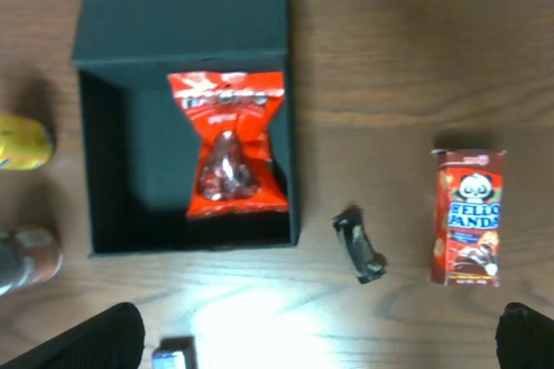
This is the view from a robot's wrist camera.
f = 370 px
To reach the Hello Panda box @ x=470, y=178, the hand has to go right.
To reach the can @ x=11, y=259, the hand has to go left.
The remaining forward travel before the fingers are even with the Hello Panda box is 274 mm.
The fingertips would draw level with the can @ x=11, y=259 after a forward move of 221 mm.
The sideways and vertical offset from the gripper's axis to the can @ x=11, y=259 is 300 mm to the left and 127 mm down.
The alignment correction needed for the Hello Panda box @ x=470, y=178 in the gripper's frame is 152 mm to the right and 62 mm down.
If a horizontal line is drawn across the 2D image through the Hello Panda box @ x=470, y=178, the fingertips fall below it.
